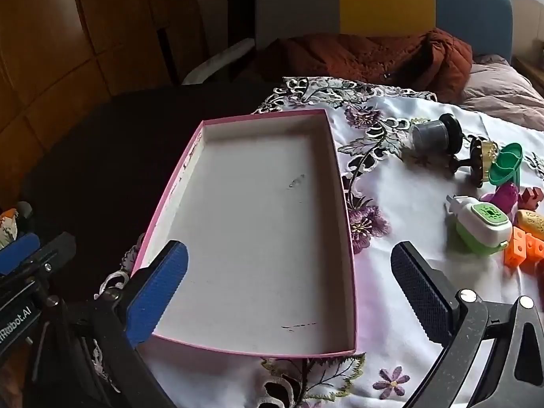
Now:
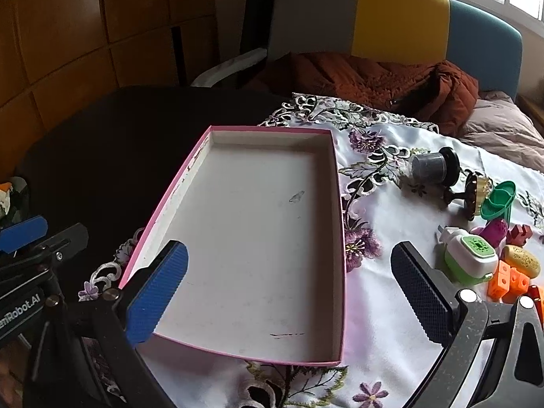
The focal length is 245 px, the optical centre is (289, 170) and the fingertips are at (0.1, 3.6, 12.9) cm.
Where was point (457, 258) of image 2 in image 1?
[469, 228]
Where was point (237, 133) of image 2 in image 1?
[230, 124]
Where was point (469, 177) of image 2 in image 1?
[473, 142]
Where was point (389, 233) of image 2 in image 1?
[395, 209]
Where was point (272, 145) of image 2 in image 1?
[267, 132]
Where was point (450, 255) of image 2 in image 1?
[461, 226]
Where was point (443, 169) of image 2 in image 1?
[445, 137]
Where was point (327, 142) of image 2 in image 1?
[322, 122]
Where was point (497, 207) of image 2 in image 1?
[505, 171]
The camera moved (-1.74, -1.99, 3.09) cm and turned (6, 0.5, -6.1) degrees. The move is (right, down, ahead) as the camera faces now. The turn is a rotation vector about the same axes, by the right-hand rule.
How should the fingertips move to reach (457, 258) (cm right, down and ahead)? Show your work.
In image 1: (469, 228)
Lens distortion: too large to triangulate
Depth by eye ≈ 18.7 cm
Right of the camera ≈ 16.6 cm
Down from the camera ≈ 8.7 cm
From the fingertips = (right, down, depth) − fingertips = (16.6, 8.7, 18.7) − (0.1, 3.6, 12.9) = (16.5, 5.1, 5.8) cm
Would the fingertips close on that exact spot? no
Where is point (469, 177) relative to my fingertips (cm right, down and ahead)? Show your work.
In image 1: (473, 142)
Lens distortion: too large to triangulate
Depth by eye ≈ 25.5 cm
Right of the camera ≈ 23.5 cm
Down from the camera ≈ 0.8 cm
From the fingertips = (right, down, depth) − fingertips = (23.5, 0.8, 25.5) − (0.1, 3.6, 12.9) = (23.4, -2.8, 12.6) cm
Would the fingertips close on that exact spot? no
